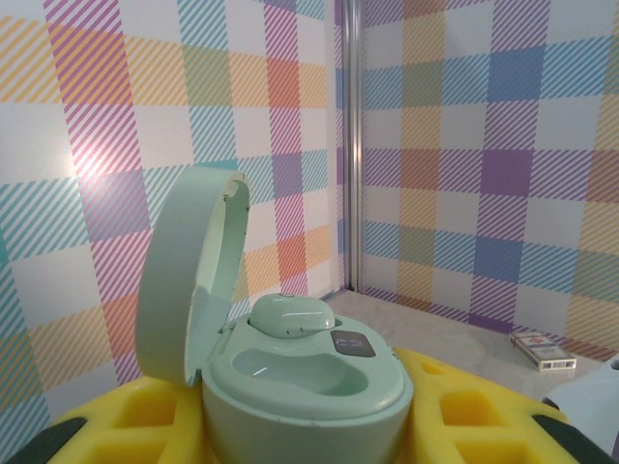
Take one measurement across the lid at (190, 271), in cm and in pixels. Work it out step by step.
Real span ~ 3.6 cm
Endpoints: (165, 379), (215, 168)
Span in pixels = sqrt((215 - 165)**2 + (379 - 168)**2) = 217 px
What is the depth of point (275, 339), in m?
0.079
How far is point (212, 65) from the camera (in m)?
0.604
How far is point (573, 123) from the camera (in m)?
0.644
